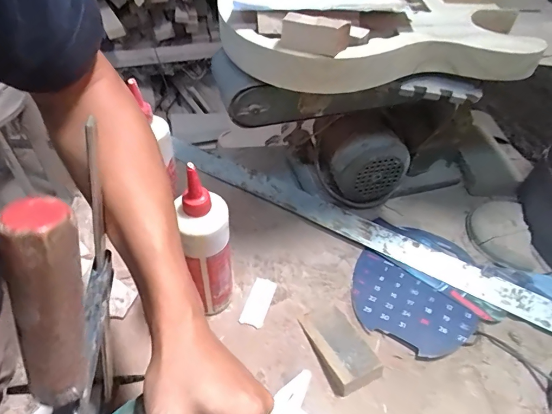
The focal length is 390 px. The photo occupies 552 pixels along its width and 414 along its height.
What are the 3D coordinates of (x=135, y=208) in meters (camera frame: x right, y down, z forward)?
(-0.111, 0.001, 0.305)

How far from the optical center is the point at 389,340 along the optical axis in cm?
51.9

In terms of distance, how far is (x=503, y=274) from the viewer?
0.60 m

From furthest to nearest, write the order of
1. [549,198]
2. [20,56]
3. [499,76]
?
[549,198] > [499,76] > [20,56]

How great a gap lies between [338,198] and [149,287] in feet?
1.41

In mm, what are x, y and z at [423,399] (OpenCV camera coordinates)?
(179, 233, 468)

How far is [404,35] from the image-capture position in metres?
0.43

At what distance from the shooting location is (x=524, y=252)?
60.4 centimetres

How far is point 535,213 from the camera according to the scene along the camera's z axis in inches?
24.38

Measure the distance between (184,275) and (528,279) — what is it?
1.767 feet

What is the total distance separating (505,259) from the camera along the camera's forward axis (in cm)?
60.5

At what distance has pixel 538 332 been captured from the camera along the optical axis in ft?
1.72

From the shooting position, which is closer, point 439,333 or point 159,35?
point 439,333

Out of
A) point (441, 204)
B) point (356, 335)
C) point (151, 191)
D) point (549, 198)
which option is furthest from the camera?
point (441, 204)

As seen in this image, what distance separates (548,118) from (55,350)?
0.93 meters

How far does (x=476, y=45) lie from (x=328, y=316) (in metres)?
0.38

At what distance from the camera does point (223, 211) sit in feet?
1.42

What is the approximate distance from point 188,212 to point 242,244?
22.1cm

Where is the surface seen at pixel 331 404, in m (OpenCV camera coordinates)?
(0.066, 0.235, 0.460)

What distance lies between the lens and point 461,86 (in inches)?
18.10

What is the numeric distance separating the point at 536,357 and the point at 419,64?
0.41m

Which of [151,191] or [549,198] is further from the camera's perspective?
[549,198]

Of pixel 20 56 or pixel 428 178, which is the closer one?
pixel 20 56
